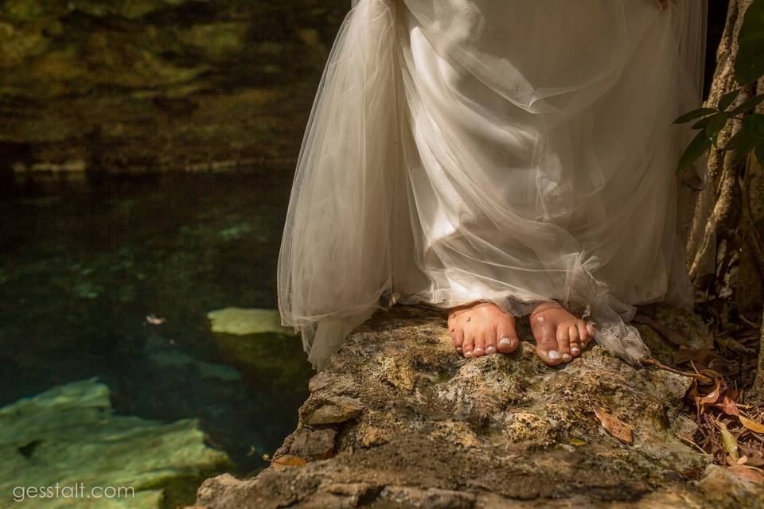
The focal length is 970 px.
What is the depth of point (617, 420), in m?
1.250
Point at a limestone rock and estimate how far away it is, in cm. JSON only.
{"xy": [333, 411], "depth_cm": 126.8}
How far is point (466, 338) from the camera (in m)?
1.392
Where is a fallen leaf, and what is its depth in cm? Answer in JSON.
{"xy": [714, 391], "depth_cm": 135.2}
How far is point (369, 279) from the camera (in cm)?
151.1
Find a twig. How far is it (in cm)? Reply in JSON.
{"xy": [671, 369], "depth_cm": 136.0}
